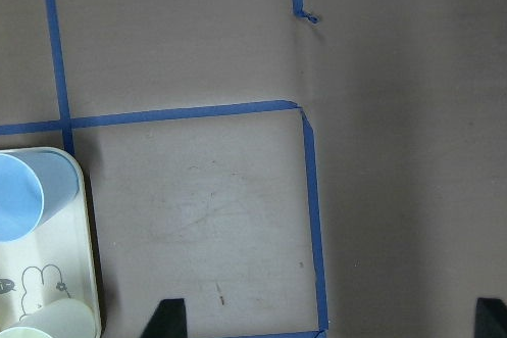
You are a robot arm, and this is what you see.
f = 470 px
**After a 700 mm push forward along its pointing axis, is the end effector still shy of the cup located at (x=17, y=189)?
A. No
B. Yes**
A

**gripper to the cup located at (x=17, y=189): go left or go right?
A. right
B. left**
B

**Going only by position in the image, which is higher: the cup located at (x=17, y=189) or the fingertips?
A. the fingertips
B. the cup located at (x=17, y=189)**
B

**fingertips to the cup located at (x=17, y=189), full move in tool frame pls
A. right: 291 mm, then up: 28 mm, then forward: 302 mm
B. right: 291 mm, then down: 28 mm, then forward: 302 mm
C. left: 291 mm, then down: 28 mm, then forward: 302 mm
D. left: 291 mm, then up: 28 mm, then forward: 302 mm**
C

